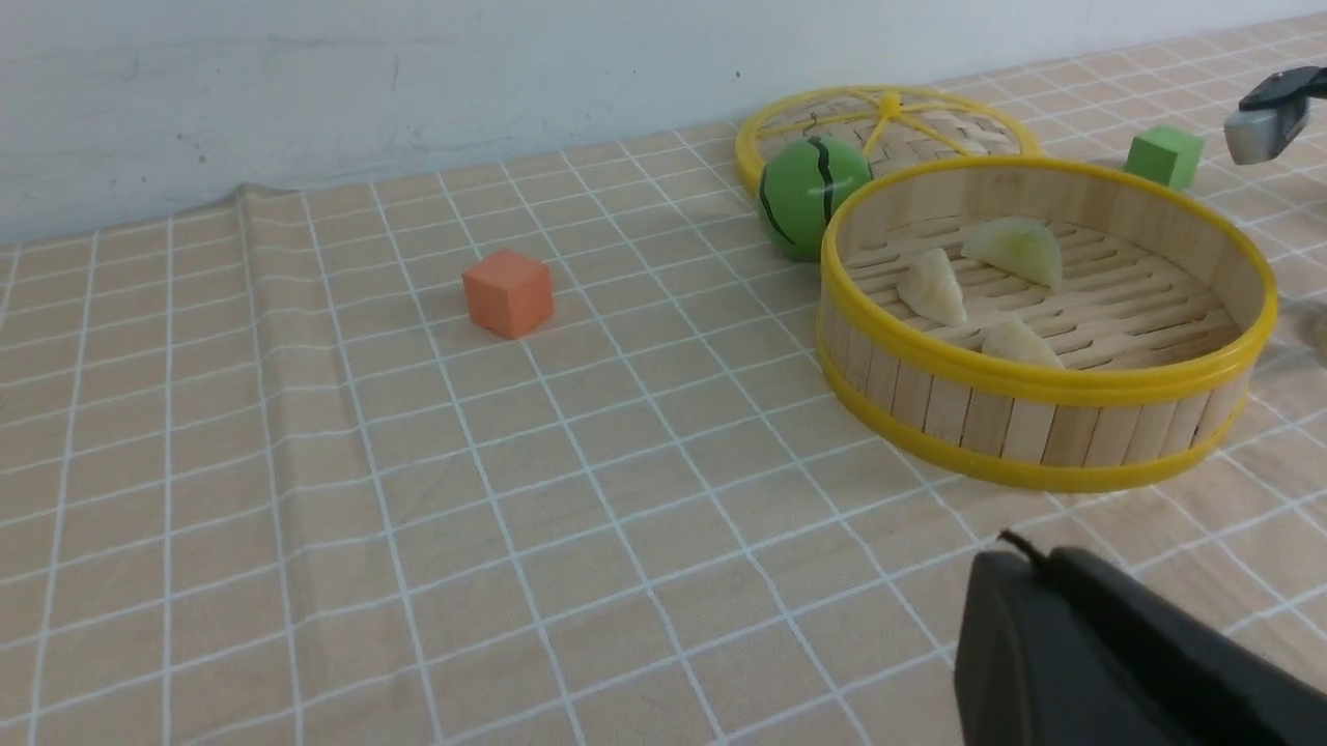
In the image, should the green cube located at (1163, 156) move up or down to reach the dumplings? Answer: Down
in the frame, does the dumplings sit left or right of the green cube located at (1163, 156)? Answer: Left
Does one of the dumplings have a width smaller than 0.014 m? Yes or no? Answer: No
